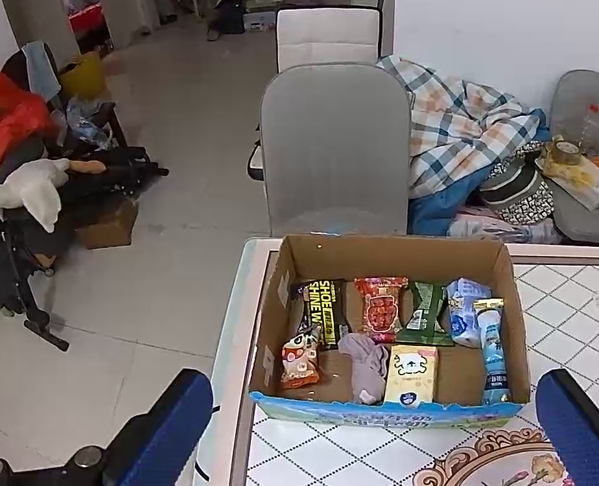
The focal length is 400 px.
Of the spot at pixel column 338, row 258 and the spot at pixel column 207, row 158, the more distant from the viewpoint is the spot at pixel column 207, row 158.
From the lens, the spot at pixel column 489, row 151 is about 1011 millimetres away.
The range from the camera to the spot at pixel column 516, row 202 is 1084 millimetres.
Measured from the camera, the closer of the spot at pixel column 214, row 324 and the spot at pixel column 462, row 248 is the spot at pixel column 462, row 248.
